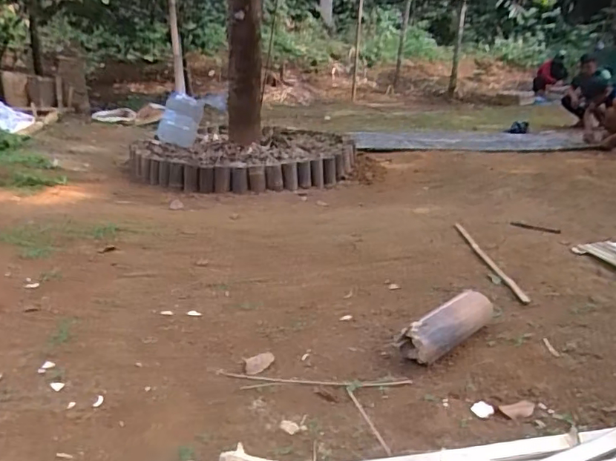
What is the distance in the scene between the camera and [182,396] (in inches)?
44.84

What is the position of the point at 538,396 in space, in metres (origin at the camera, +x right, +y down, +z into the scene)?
(0.529, 0.381, 1.187)

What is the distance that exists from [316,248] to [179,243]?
54.2cm

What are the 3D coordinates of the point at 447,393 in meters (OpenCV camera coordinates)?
(0.322, 0.376, 1.189)

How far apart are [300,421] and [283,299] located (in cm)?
56.9

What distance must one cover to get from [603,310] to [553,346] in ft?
1.045

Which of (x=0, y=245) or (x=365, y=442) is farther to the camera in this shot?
(x=0, y=245)

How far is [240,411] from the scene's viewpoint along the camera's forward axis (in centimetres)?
110.1

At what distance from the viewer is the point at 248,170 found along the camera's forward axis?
2830 millimetres

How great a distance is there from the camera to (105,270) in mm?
1765

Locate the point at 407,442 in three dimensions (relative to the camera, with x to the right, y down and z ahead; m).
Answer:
(0.200, 0.426, 1.038)

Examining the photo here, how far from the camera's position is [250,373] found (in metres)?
1.221

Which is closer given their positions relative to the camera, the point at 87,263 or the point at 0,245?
the point at 87,263

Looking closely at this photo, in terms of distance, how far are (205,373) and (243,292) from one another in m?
0.482

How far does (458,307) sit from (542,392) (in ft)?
0.894

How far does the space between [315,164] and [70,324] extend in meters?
1.790

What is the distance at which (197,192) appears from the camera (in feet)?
9.277

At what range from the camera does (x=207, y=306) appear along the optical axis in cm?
157.8

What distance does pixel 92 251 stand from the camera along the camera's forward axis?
1903 millimetres

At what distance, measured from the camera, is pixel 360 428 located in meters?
1.053

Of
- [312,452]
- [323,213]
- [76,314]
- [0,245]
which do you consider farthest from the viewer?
[323,213]

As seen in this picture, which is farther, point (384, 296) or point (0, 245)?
point (0, 245)

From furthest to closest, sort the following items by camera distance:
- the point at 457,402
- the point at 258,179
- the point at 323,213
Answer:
the point at 258,179 > the point at 323,213 > the point at 457,402
